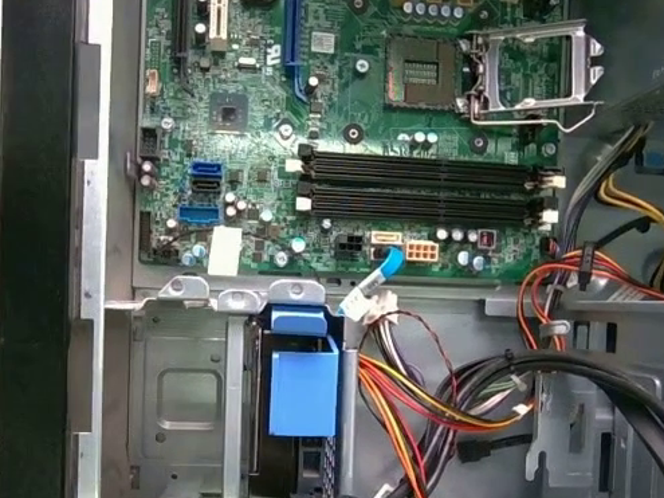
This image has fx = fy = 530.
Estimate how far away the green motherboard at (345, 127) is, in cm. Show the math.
Physical size ≈ 24.2 cm
Edge pixels: (142, 121), (557, 134)
Apparent size = √((557 − 142)² + (134 − 121)²) = 415 px
Depth = focal length × physical size ÷ apparent size = 530 × 24.2 ÷ 415 = 30.9 cm
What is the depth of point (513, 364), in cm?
27.7
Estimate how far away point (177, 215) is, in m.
0.289
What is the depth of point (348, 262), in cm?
30.6
